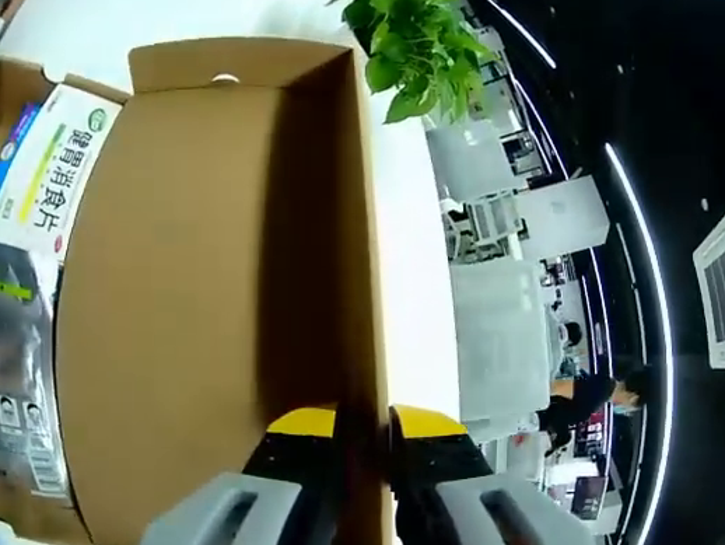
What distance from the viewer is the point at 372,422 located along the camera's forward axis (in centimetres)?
9.9

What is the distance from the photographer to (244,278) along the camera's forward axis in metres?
0.13

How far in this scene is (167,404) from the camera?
0.11 meters

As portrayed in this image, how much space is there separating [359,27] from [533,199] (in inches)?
208.72

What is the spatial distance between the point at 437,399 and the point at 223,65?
0.68 metres

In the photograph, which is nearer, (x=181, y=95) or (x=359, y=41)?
(x=181, y=95)

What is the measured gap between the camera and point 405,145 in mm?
780

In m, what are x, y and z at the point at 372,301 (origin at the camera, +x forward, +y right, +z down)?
(0.107, 0.004, 0.011)

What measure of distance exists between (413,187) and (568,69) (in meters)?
4.52

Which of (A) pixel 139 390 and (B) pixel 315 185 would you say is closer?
(A) pixel 139 390

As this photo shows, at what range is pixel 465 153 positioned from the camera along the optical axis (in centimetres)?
147.4

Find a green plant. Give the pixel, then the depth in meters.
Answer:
(413, 28), 0.340 meters

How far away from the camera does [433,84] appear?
40.8 centimetres

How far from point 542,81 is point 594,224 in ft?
8.74

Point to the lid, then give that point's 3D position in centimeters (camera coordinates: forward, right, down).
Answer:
[207, 296], at (12.5, -7.2, 1.1)

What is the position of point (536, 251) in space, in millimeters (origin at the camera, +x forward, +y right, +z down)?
(4492, 3023, -364)

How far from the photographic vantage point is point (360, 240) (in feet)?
0.39

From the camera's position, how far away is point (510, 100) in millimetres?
4391

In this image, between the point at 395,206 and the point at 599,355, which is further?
the point at 599,355
